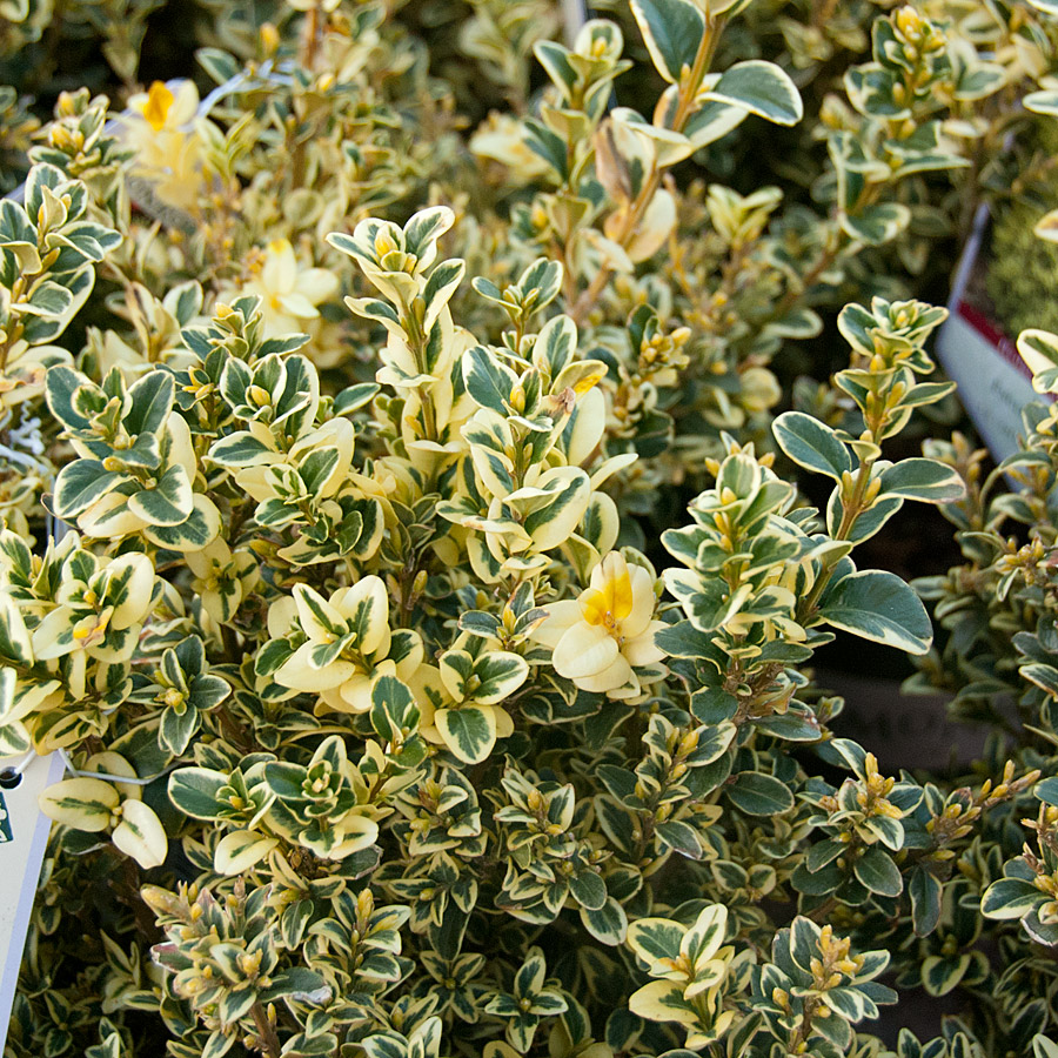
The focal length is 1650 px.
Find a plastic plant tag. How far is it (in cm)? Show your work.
Location: (984, 352)
Edge pixels: (979, 208), (1003, 457)
Size in the image = √((1003 − 979)² + (457 − 208)²) = 250 px
Real size ≈ 6.8 cm
Depth = focal length × real size / size in the image = 1650 × 6.8 / 250 = 44.9 cm
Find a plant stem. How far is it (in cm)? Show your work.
Location: (654, 176)
Edge pixels: (578, 325), (722, 21)
Size in the image = √((722 − 578)² + (325 − 21)²) = 336 px
Real size ≈ 7.7 cm
Depth = focal length × real size / size in the image = 1650 × 7.7 / 336 = 37.8 cm
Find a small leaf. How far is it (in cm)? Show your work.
Location: (878, 610)
Edge pixels: (829, 590), (932, 633)
Size in the image = √((932 − 829)² + (633 − 590)²) = 112 px
Real size ≈ 2.1 cm
Depth = focal length × real size / size in the image = 1650 × 2.1 / 112 = 30.9 cm
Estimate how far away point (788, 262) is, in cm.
45.1
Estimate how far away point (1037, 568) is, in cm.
34.6
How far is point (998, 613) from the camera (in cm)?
37.6
